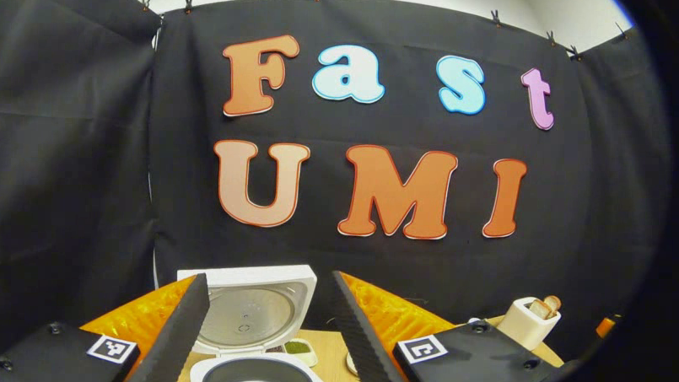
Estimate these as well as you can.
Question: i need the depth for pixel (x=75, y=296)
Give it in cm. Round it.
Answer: 44 cm

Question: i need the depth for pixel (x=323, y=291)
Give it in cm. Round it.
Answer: 86 cm

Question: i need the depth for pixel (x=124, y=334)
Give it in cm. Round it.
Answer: 7 cm

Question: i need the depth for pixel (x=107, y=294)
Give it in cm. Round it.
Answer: 58 cm

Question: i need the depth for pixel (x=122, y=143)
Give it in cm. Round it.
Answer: 67 cm

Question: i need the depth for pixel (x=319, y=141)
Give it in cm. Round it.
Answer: 83 cm

